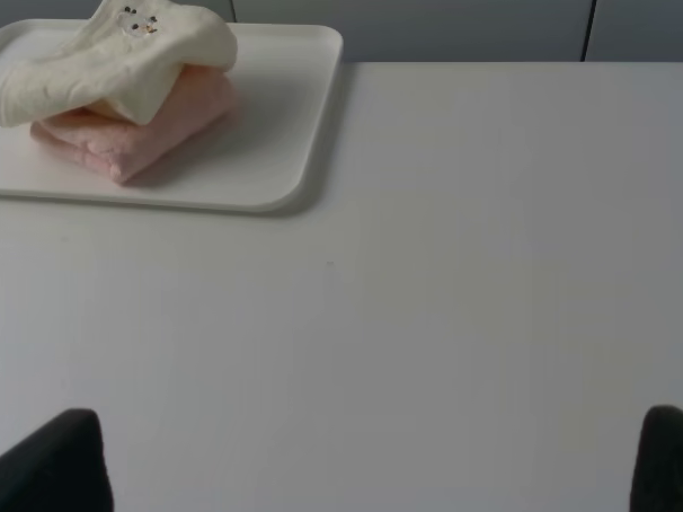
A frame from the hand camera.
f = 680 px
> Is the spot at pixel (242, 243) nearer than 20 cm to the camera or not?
No.
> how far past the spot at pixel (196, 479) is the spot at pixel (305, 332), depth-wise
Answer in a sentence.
Depth difference is 6.3 cm.
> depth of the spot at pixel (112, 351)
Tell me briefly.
Estimated at 45.1 cm.
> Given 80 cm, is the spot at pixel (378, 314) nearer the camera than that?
Yes.
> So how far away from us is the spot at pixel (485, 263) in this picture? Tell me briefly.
Somewhere near 48.7 cm.
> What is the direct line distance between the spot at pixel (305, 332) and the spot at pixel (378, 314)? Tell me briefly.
About 5.0 cm.
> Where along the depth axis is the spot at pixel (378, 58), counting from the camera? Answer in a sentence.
I'd estimate 74.7 cm.
